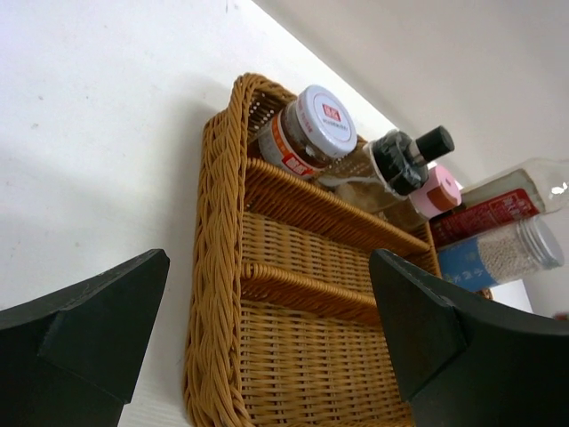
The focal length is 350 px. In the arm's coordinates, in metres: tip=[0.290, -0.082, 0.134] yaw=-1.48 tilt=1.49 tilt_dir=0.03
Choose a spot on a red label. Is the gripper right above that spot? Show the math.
Red label: at (512, 206)
Spot straight below the gripper: (155, 321)
Offset right in the picture ≈ 0.316 m
Offset up in the picture ≈ 0.153 m
Picture right, in the arm's axes = (cos(yaw), sin(yaw)) = (cos(-1.48), sin(-1.48)) = (0.091, -0.996)
Picture up, in the arm's axes = (-sin(yaw), cos(yaw)) = (0.996, 0.091)
Move = offset right · picture right + offset up · picture up = 0.316 · (0.091, -0.996) + 0.153 · (0.996, 0.091) = (0.181, -0.301) m
New position = tip + move = (0.290, -0.082) + (0.181, -0.301) = (0.471, -0.383) m
Length of the move = √(0.181² + (-0.301)²) = 0.351 m
Lined up (within 0.02 m)? 0.351 ≥ 0.02, so no
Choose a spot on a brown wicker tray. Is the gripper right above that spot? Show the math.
Brown wicker tray: at (287, 349)
Spot straight below the gripper: (155, 321)
Offset right in the picture ≈ 0.108 m
Offset up in the picture ≈ -0.003 m
Picture right, in the arm's axes = (cos(yaw), sin(yaw)) = (cos(-1.48), sin(-1.48)) = (0.091, -0.996)
Picture up, in the arm's axes = (-sin(yaw), cos(yaw)) = (0.996, 0.091)
Move = offset right · picture right + offset up · picture up = 0.108 · (0.091, -0.996) + (-0.003) · (0.996, 0.091) = (0.007, -0.108) m
New position = tip + move = (0.290, -0.082) + (0.007, -0.108) = (0.297, -0.190) m
Length of the move = √(0.007² + (-0.108)²) = 0.108 m
Lined up (within 0.02 m)? 0.108 ≥ 0.02, so no
